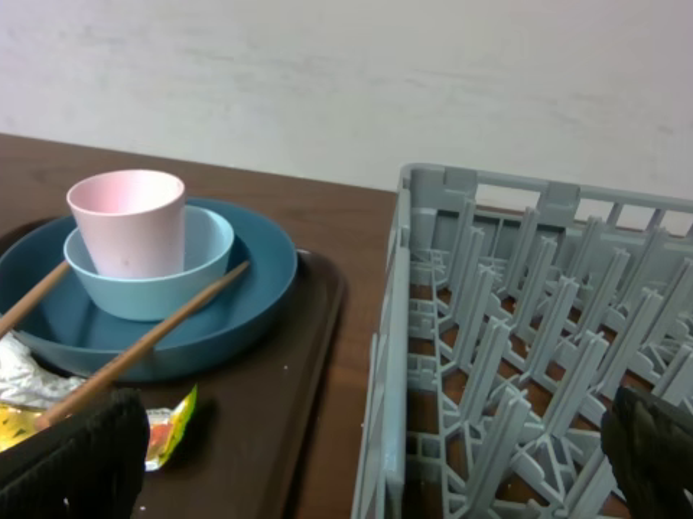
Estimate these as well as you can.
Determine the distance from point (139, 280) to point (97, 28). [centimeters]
41.7 cm.
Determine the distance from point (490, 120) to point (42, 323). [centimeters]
48.3 cm.
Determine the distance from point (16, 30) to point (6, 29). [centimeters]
1.3 cm.
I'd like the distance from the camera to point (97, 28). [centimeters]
56.6 cm.
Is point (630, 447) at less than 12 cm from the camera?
Yes.
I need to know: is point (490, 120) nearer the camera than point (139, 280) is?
No.
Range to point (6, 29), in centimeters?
58.6 cm.
